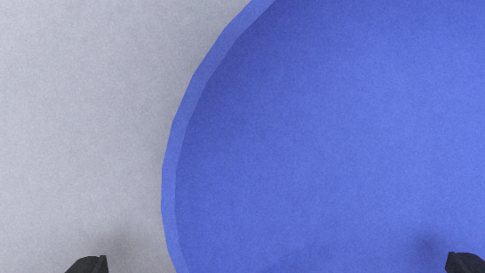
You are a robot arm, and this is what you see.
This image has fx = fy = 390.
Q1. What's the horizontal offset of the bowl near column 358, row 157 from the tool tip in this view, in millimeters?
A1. 23 millimeters to the right, more or less.

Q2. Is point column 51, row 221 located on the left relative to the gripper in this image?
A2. Yes

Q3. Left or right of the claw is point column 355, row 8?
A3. Right, that's it.

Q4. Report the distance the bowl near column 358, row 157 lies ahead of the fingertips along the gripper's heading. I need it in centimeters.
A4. 1.6 centimeters or so.

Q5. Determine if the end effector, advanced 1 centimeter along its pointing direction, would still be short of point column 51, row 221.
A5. Yes

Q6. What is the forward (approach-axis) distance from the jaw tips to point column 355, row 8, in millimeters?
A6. It's 9 millimeters.

